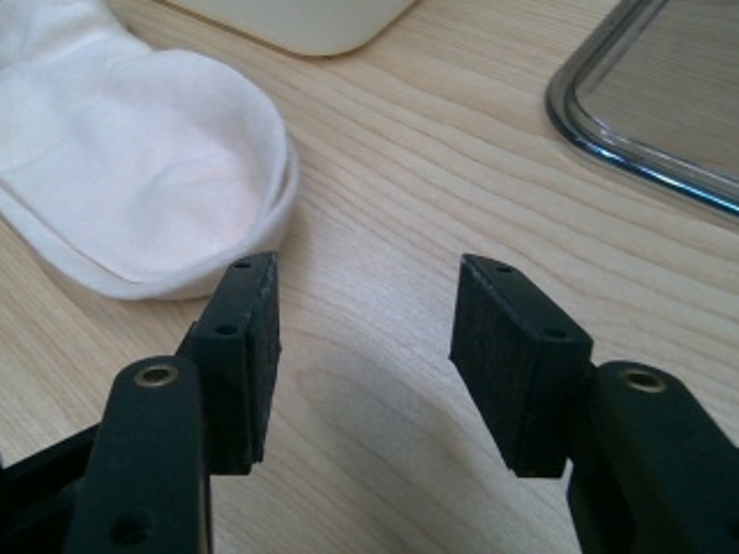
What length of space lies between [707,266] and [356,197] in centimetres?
9.8

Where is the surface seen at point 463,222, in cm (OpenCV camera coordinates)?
(2.7, -1.6, 15.1)

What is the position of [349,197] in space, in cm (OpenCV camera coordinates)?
(-0.7, -2.5, 15.8)

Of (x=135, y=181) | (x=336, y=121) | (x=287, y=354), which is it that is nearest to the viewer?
(x=287, y=354)

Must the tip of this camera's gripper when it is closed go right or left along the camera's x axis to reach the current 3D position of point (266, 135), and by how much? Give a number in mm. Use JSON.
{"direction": "left", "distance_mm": 27}

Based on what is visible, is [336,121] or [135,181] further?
[336,121]

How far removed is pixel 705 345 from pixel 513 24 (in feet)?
0.466

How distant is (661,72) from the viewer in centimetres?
18.4

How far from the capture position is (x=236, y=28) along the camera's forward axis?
0.202 meters

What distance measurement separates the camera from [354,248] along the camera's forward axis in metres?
0.147

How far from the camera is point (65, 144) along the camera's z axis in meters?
0.165

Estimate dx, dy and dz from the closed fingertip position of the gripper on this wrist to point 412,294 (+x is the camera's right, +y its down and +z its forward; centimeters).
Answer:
(1.2, -0.2, 2.5)

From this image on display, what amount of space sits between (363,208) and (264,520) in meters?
0.090

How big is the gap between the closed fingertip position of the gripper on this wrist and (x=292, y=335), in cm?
2.9

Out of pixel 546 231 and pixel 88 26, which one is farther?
pixel 88 26

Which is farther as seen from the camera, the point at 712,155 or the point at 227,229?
the point at 712,155

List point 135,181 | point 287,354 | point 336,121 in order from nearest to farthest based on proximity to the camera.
point 287,354 → point 135,181 → point 336,121

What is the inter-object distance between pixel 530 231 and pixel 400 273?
0.131 feet

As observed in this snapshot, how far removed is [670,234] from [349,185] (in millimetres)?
93

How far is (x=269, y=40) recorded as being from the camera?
19.7 centimetres

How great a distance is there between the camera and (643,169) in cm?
15.9

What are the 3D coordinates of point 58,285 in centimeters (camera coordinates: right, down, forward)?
(-9.3, 0.2, 14.3)

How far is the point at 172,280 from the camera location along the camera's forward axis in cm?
12.1

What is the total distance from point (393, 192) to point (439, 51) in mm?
75

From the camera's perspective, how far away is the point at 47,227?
0.150 meters

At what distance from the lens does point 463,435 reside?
0.386ft

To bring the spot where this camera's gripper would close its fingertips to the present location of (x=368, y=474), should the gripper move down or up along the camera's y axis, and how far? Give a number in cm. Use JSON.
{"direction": "down", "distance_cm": 3.8}
